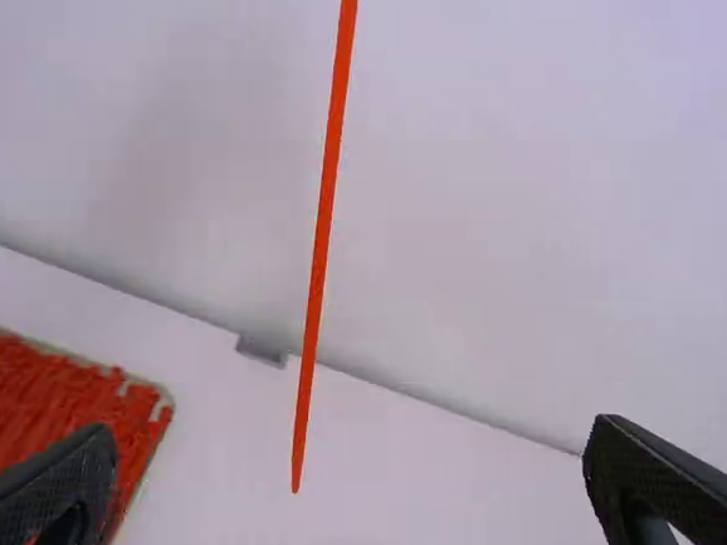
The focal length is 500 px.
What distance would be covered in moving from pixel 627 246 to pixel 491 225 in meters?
0.159

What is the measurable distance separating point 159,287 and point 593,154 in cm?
52.4

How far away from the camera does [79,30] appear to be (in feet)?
1.499

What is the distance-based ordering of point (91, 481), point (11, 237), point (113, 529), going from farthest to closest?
point (11, 237), point (113, 529), point (91, 481)

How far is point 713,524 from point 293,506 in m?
0.475

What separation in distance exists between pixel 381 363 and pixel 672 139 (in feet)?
1.381

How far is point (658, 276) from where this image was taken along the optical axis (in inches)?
23.09

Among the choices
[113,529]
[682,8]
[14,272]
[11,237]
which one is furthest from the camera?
[11,237]

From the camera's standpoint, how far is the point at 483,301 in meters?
0.612

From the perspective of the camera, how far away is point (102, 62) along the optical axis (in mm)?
472

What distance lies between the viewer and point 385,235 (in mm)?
568

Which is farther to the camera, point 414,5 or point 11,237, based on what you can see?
point 11,237

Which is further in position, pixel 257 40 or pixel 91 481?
pixel 257 40

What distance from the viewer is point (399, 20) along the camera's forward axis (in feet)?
1.480

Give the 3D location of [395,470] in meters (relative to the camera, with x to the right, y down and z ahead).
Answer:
(0.036, 0.226, 0.568)

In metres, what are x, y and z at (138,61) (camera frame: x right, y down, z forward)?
(-0.220, -0.207, 0.472)

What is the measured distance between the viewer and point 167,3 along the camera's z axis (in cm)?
44.4

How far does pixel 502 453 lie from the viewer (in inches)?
26.17

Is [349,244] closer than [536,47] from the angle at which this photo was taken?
No

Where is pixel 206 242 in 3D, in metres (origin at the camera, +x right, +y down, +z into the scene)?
(-0.185, -0.036, 0.578)

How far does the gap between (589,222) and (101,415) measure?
0.538m

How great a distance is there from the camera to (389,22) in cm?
45.2

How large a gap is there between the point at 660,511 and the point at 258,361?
56.1 cm
